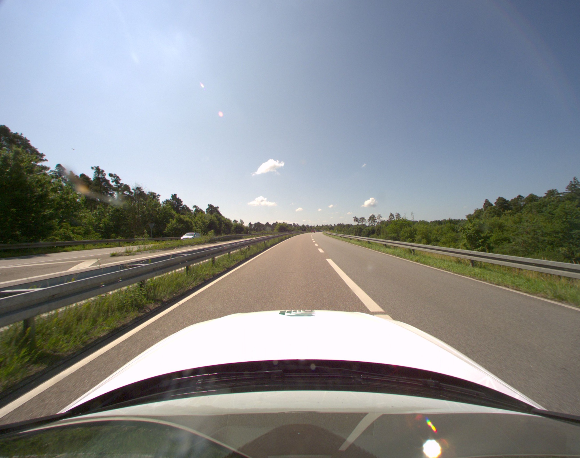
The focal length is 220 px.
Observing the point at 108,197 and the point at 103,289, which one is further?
the point at 108,197

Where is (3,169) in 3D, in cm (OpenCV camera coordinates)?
(-1985, -390, 1482)

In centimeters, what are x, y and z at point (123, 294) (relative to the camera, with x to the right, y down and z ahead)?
(-330, 127, 419)

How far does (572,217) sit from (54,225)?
192ft

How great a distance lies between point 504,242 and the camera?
37.4 meters

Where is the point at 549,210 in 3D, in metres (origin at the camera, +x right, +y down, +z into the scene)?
(40.57, -2.62, 34.41)

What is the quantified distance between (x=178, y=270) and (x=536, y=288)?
354 inches

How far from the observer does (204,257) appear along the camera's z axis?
23.7 ft

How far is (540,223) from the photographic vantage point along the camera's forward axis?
29.5 meters

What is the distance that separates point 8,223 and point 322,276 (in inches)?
971

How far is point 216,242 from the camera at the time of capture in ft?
82.8

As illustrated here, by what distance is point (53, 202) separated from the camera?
1836 cm

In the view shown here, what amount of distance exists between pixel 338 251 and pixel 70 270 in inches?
530

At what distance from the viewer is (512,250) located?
31.3 m

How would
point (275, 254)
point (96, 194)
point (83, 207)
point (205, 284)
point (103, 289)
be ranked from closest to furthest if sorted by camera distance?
point (103, 289), point (205, 284), point (275, 254), point (83, 207), point (96, 194)

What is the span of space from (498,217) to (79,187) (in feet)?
341

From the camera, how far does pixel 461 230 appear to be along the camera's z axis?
2775 centimetres

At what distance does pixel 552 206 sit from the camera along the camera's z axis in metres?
34.7

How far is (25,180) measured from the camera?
15.0 meters

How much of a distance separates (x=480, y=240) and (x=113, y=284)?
35.0 meters

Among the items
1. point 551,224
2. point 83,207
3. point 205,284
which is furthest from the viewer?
point 551,224

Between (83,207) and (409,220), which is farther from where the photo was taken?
(409,220)

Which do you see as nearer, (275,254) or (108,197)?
(275,254)
